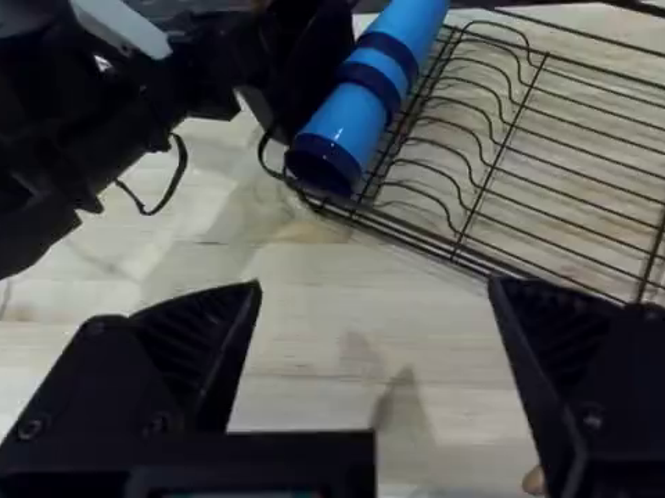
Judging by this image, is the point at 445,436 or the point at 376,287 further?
the point at 376,287

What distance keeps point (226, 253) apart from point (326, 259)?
0.106m

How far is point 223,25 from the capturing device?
37.4cm

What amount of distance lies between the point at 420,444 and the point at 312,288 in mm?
175

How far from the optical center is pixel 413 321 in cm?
47.3

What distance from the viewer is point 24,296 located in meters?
0.561

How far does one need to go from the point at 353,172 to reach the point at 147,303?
0.253 meters

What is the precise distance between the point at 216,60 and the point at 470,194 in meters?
0.274

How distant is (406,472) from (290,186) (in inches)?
12.05

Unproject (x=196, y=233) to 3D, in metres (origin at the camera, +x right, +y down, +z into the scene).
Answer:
(-0.145, -0.017, 0.553)

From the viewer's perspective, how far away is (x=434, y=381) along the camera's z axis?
44.9cm

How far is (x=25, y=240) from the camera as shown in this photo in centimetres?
32.9

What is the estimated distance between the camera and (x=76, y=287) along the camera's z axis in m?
0.554

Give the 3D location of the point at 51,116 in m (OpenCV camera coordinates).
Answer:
(-0.172, -0.082, 0.324)

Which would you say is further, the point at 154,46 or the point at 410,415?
the point at 410,415

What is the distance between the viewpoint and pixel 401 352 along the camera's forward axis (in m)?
0.464

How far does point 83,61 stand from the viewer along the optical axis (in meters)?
0.333

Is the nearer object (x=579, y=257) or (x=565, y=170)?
(x=579, y=257)

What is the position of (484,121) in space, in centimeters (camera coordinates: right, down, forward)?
(16.5, -13.9, 53.9)

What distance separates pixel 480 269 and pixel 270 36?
0.912 ft

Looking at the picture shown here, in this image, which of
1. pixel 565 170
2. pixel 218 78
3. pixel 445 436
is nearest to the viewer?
pixel 218 78

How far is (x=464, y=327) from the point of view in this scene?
462 millimetres

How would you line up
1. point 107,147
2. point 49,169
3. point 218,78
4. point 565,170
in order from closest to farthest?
point 49,169 → point 107,147 → point 218,78 → point 565,170
